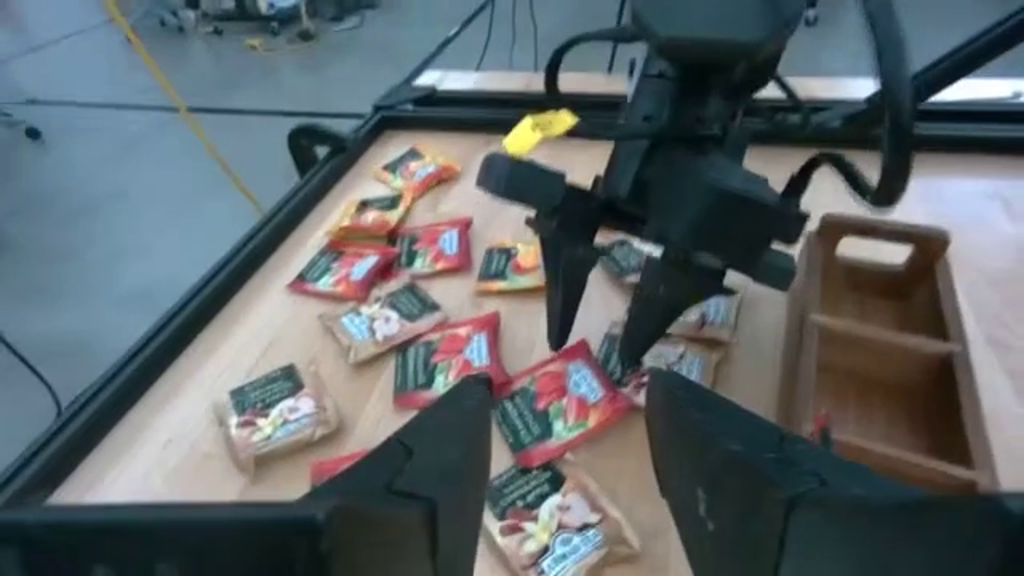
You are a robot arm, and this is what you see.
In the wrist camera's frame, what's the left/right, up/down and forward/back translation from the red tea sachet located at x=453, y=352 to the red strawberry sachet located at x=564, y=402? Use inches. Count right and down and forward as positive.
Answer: +2.8, +1.0, -1.6
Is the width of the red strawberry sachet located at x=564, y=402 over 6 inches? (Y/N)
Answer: N.
